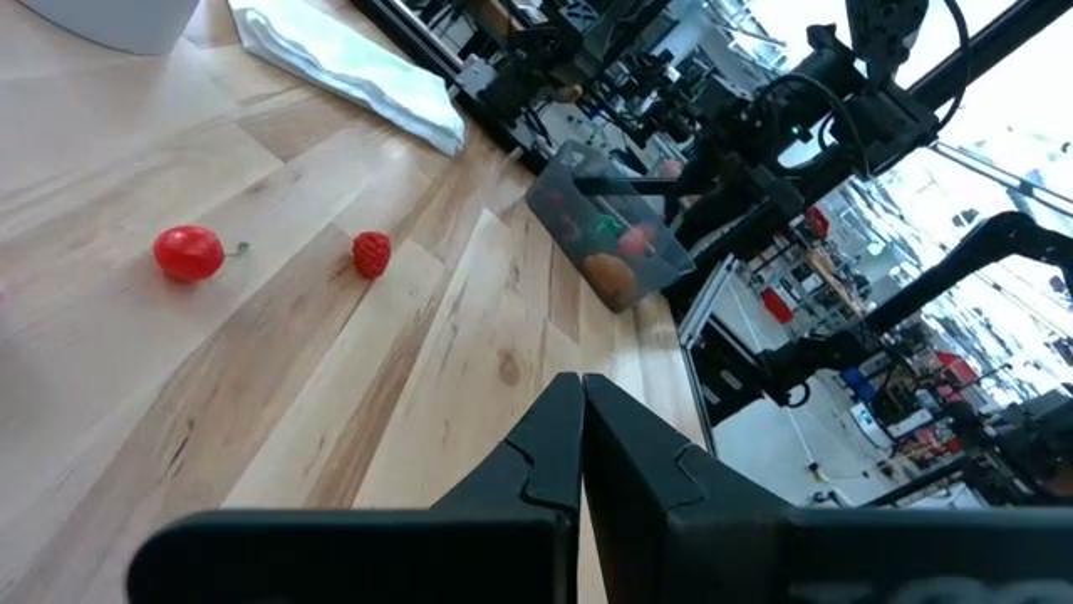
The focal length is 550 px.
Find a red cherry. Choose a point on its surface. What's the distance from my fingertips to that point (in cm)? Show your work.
Where the fingertips would meet: at (590, 401), depth ≈ 11.0 cm
Red cherry: at (188, 249), depth ≈ 22.8 cm
Forward = object depth − fingertip depth = 22.8 − 11.0 = 11.8 cm
Right of the fingertips ≈ -15.9 cm
Down from the fingertips ≈ -4.3 cm
Total distance = √(forward² + right² + down²) = √(11.8² + (-15.9)² + (-4.3)²) = 20.3 cm
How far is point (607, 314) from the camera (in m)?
0.594
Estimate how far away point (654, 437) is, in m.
0.077
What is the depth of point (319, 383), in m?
0.256
